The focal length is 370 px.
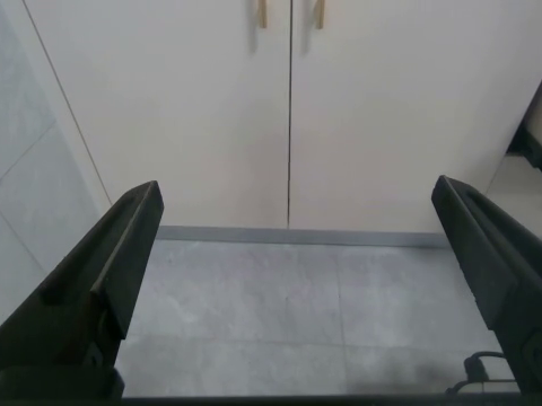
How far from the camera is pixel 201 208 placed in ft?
2.80

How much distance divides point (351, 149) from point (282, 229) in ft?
0.92

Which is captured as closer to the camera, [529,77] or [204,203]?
[529,77]

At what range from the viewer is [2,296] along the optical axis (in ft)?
1.91

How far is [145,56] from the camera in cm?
60.4

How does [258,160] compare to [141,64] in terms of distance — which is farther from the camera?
[258,160]

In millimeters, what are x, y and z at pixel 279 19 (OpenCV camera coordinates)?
(13, -276, 554)

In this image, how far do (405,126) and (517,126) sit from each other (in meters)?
0.20

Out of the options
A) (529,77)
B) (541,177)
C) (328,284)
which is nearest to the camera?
(529,77)

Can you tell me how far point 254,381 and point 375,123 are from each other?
567 millimetres

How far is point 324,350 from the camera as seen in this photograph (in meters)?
0.79

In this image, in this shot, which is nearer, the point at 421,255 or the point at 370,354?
the point at 370,354

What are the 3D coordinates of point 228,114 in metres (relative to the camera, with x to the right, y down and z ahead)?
(-0.078, -0.161, 0.674)

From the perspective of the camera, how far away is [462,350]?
0.78 meters

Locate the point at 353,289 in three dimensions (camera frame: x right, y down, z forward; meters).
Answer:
(0.204, 0.213, 0.900)

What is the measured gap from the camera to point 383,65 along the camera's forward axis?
593mm

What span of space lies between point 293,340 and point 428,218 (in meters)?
0.41

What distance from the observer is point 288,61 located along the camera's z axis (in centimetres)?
59.7

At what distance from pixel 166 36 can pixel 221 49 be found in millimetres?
88

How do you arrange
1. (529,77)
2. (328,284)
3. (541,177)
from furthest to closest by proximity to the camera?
(328,284)
(541,177)
(529,77)

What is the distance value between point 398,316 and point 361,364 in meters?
0.15

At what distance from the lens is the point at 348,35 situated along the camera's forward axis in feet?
1.85

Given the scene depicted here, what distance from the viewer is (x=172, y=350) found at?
80.4 centimetres
